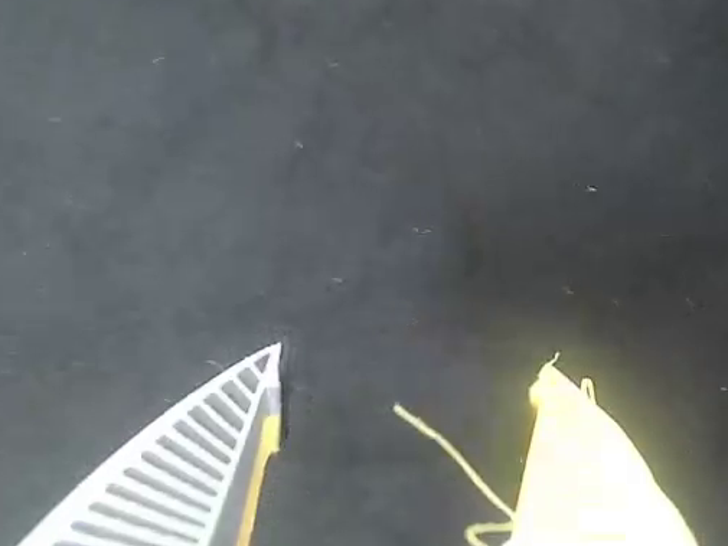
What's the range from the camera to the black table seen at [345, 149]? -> 0.185 meters
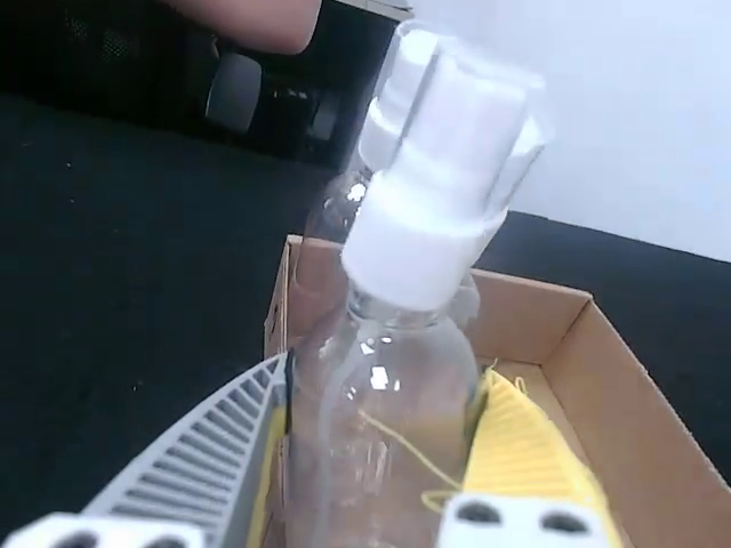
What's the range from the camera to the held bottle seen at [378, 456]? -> 0.103 meters
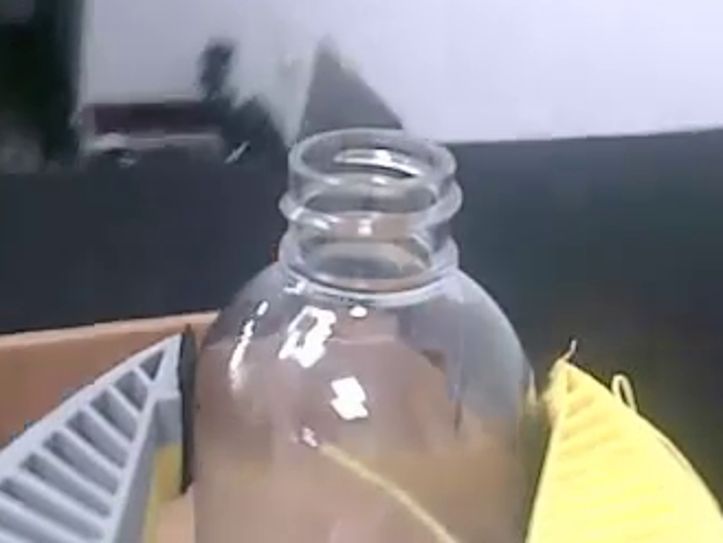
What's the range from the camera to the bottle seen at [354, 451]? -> 0.108 meters
